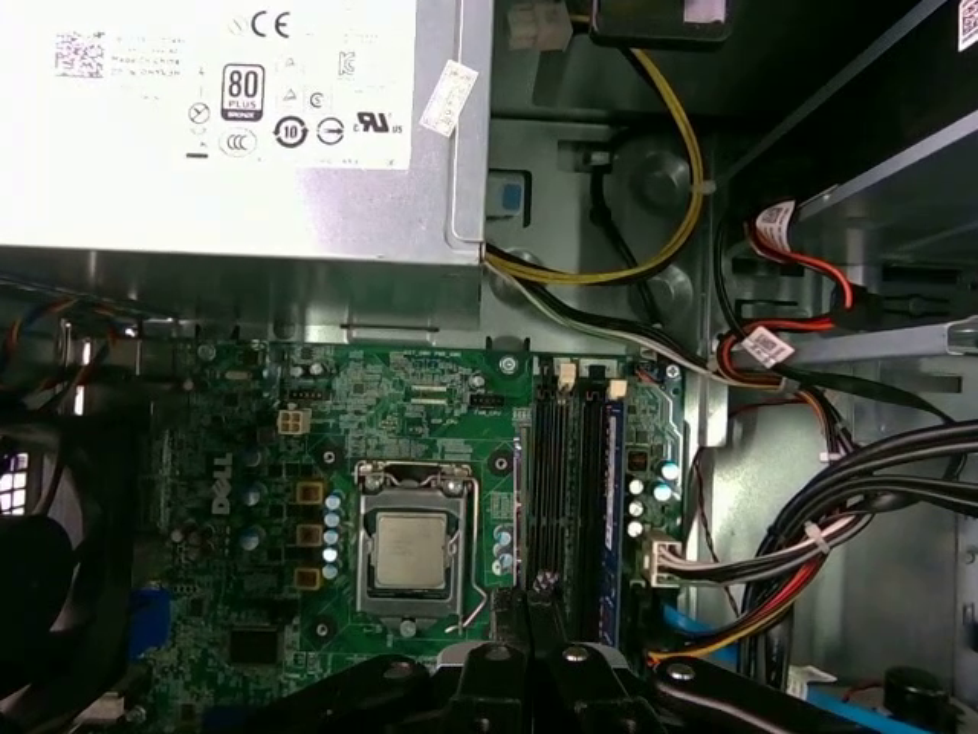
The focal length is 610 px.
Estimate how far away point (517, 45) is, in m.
0.193
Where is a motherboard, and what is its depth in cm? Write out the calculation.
Position in the image: (347, 496)
Opposite edges: (161, 535), (641, 535)
Span in pixels = 641 - 161 = 480 px
Physical span ≈ 20.7 cm
Depth = focal length × physical span / span in pixels = 610 × 20.7 / 480 = 26.3 cm
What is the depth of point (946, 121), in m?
0.146
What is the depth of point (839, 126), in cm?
19.1
